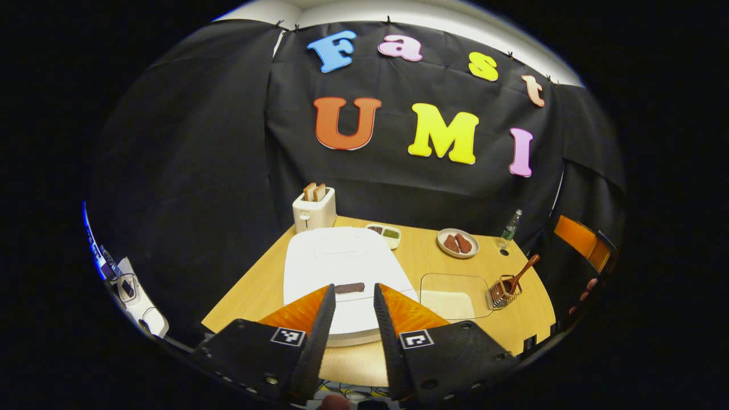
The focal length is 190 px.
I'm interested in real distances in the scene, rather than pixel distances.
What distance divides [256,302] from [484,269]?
69.7 cm

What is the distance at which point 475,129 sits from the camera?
0.664m

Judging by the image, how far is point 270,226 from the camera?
0.876m

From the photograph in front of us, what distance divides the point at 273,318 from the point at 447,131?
2.906ft

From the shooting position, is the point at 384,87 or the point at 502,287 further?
the point at 384,87

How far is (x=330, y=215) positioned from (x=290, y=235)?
17.9cm

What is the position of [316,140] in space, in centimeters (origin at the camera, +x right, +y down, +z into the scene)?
(-20.9, -34.3, 75.6)

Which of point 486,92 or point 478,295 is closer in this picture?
point 478,295

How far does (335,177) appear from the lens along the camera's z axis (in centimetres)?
81.8

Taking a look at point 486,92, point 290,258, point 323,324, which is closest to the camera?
point 323,324

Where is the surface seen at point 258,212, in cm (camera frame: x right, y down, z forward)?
(-51.2, 2.9, 79.0)

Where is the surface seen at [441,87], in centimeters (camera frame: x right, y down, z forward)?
(36.3, -62.9, 60.4)

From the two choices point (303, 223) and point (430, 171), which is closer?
point (303, 223)

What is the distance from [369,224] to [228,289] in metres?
0.793

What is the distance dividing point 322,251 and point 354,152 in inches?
22.71

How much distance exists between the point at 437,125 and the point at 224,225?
1.059 metres

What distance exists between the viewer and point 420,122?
2.293 ft

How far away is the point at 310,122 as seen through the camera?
718 millimetres

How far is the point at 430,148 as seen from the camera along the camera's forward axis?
2.429ft

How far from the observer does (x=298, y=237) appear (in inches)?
15.33

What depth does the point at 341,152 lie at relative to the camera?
0.775 metres

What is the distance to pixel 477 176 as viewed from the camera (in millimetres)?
744

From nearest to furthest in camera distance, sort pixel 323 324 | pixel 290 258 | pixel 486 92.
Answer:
pixel 323 324 → pixel 290 258 → pixel 486 92
